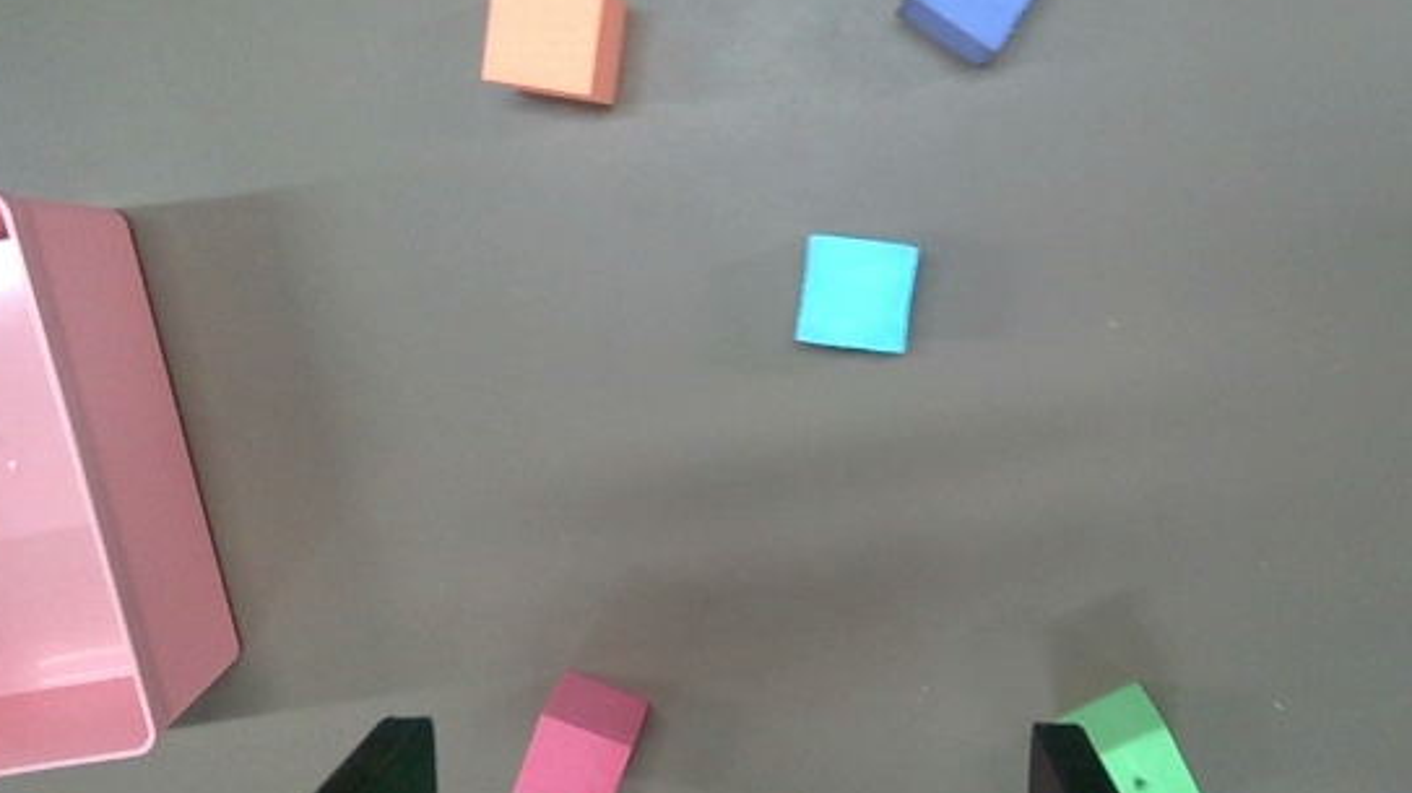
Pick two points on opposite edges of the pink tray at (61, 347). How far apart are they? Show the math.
Real size: about 32.1 cm
Opposite edges: (100, 209), (100, 760)
Size in pixels = 760 - 209 = 551 px
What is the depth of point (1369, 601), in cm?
64.5
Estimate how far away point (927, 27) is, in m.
0.580
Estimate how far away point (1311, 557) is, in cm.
64.1
